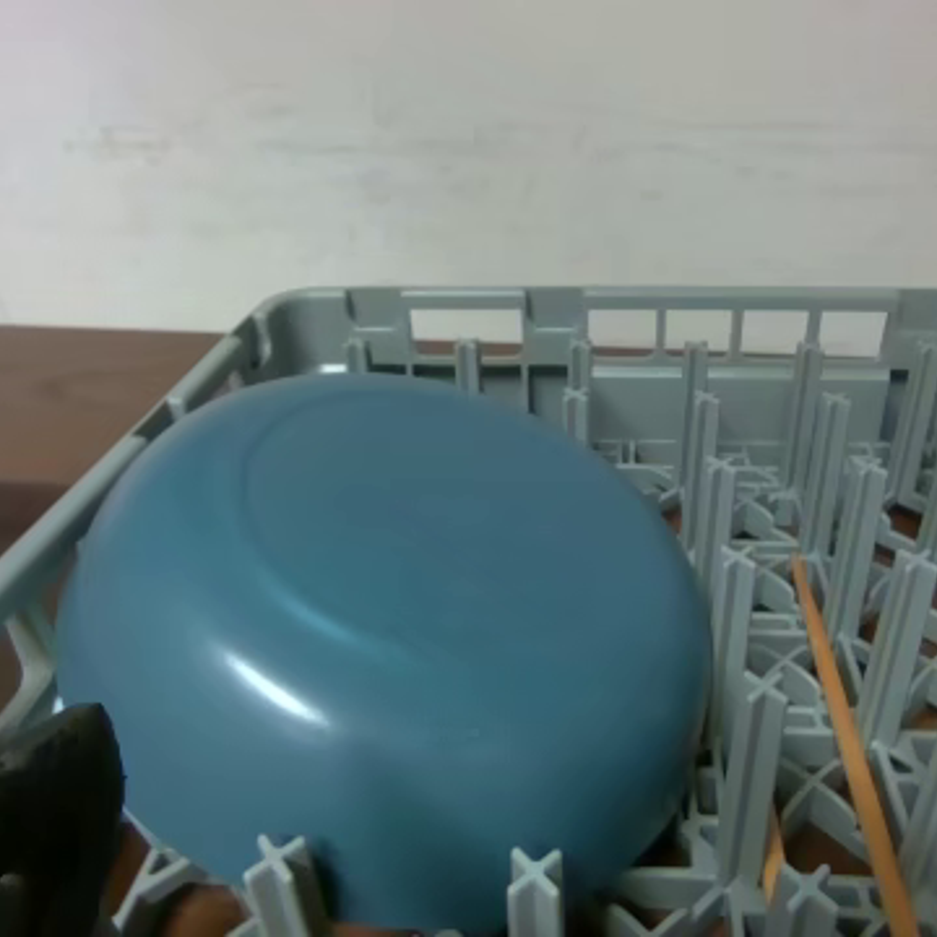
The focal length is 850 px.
TCP to the chopstick located at x=873, y=821 along tool axis = 11.6 cm
TCP line-up move for the chopstick located at x=873, y=821 = right: 9.8 cm and down: 13.4 cm
